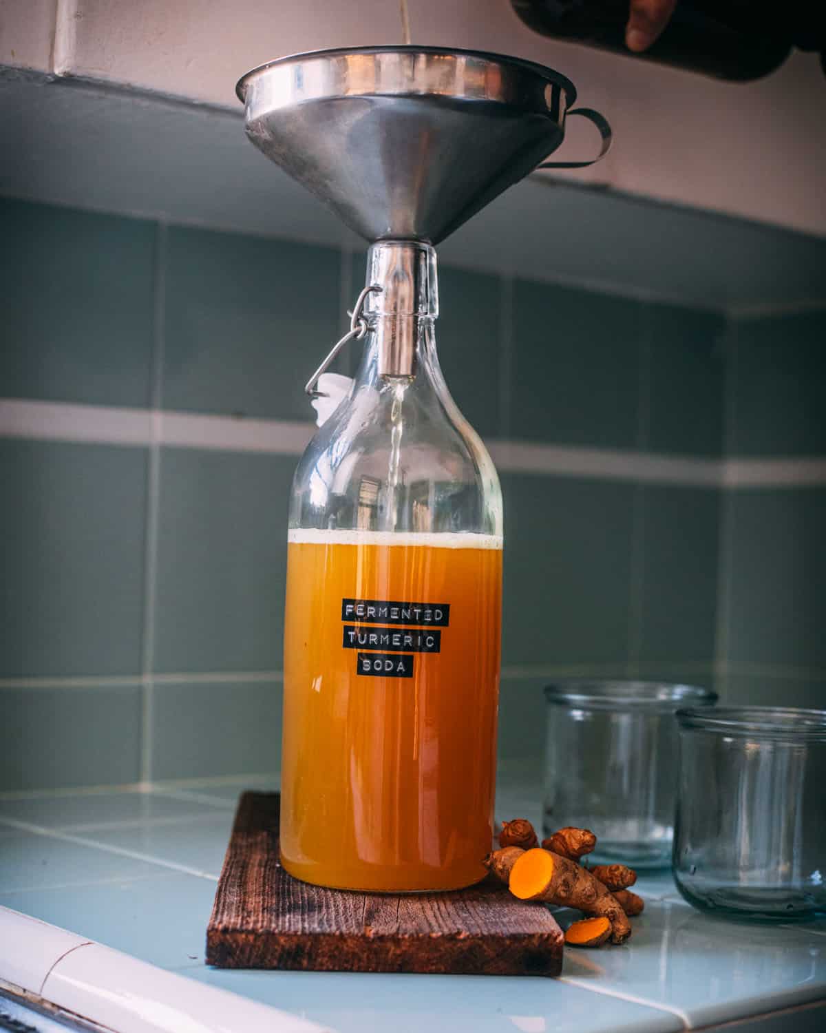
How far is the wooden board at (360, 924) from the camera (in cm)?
65.0
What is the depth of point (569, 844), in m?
0.758
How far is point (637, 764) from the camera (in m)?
0.896
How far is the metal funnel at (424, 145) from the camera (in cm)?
72.6
